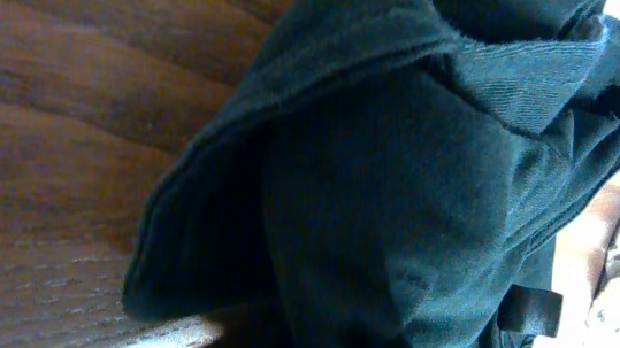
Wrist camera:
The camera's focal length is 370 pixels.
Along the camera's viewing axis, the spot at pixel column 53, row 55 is 58 millimetres out.
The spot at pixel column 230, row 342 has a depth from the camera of 98 millimetres.
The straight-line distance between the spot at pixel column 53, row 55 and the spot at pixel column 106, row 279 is 41 millimetres.
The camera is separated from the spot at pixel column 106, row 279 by 73 millimetres.
